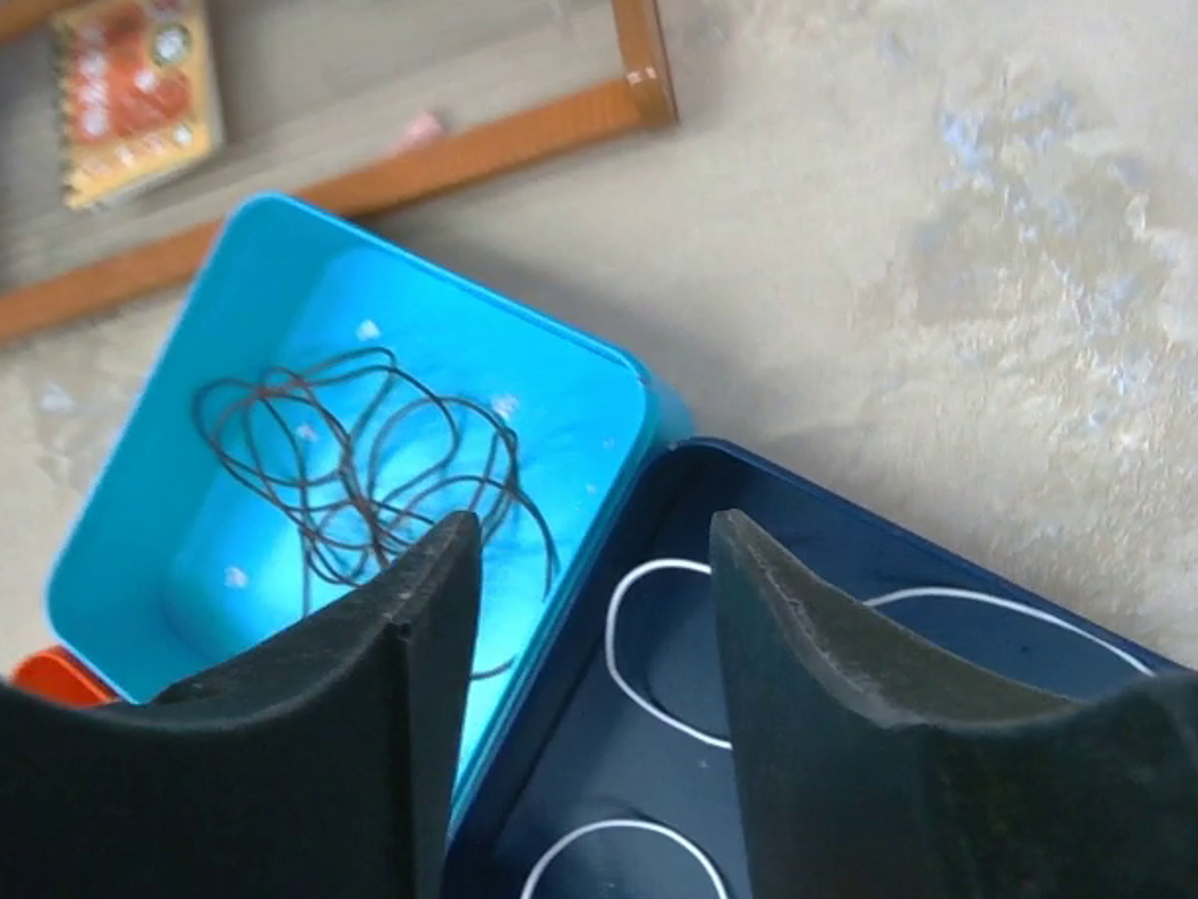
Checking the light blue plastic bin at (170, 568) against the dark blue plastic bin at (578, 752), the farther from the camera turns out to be the light blue plastic bin.
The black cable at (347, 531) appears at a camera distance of 34.2 centimeters.
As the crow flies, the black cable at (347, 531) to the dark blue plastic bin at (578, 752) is 12.6 centimeters.
